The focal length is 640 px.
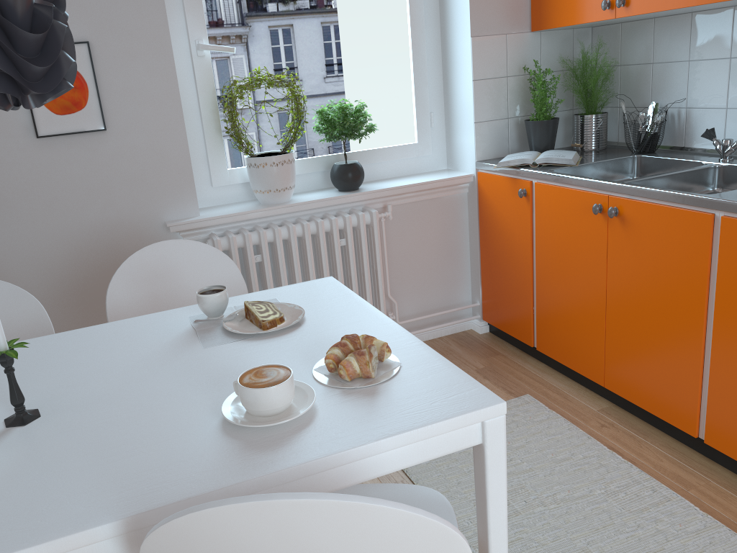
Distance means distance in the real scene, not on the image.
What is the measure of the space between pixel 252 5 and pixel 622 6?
147 centimetres

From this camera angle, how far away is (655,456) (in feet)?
6.94

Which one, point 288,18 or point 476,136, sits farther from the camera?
point 476,136

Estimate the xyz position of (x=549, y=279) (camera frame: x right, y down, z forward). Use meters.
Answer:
(0.83, 0.04, 2.63)

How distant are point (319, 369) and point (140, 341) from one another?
48 cm

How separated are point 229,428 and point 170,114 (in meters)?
1.79

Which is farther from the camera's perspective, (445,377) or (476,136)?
(476,136)

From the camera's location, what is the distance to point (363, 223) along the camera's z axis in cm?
279

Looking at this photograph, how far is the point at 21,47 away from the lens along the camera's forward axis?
0.83m

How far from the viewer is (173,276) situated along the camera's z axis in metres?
1.97

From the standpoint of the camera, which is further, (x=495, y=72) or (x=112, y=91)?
(x=495, y=72)

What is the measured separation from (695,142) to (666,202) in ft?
2.68

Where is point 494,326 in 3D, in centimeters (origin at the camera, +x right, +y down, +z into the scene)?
(71, 28, 310)

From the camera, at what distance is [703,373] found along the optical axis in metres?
2.01

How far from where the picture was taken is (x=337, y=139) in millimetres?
2790

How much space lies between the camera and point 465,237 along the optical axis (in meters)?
3.16

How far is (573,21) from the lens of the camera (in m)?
2.65

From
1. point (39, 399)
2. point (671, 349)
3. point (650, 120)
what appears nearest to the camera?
point (39, 399)

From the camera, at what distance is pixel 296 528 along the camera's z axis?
2.37ft

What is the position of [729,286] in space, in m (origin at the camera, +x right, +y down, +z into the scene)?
(1.10, 0.05, 1.85)

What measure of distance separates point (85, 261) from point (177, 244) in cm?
75

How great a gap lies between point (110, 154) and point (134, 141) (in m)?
0.10

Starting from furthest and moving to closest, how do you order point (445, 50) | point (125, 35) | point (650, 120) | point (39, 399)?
1. point (445, 50)
2. point (650, 120)
3. point (125, 35)
4. point (39, 399)
